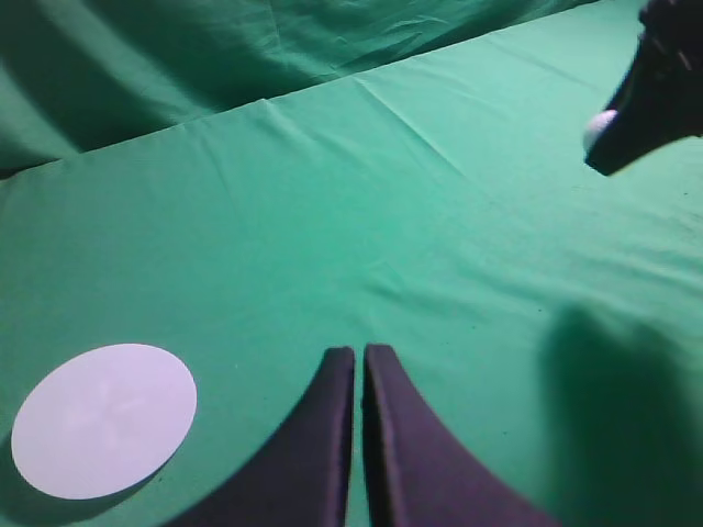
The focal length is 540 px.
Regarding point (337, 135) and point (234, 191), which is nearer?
point (234, 191)

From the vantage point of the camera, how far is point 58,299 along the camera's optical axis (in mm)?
481

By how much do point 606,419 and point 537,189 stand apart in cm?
24.7

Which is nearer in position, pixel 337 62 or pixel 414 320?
pixel 414 320

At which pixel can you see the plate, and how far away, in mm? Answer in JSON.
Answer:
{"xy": [104, 419], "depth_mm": 375}

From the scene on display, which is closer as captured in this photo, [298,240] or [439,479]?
[439,479]

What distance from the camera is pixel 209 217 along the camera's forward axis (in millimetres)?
547

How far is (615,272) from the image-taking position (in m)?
0.435

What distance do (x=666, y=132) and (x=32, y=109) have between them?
0.655 metres

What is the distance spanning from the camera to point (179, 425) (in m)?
0.369

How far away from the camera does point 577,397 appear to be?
1.169ft

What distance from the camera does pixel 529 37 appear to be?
2.611ft

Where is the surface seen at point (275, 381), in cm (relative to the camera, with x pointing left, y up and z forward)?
(5.5, -9.9, 39.1)

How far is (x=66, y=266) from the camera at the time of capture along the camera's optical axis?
514mm

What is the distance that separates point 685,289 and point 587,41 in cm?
48.3

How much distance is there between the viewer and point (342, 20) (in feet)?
2.499

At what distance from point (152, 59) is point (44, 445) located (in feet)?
1.590

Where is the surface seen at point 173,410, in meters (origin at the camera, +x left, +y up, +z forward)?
(0.124, -0.115, 0.378)
